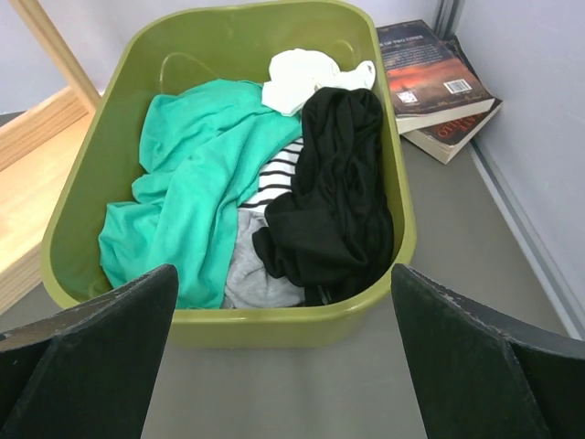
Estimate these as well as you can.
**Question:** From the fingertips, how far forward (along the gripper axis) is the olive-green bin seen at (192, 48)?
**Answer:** 38.5 centimetres.

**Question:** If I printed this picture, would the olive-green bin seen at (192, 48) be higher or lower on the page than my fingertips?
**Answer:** Higher.

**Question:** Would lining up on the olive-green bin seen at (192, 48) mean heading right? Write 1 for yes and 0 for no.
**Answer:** 0

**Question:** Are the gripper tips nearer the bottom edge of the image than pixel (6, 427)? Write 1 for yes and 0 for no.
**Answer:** 0.

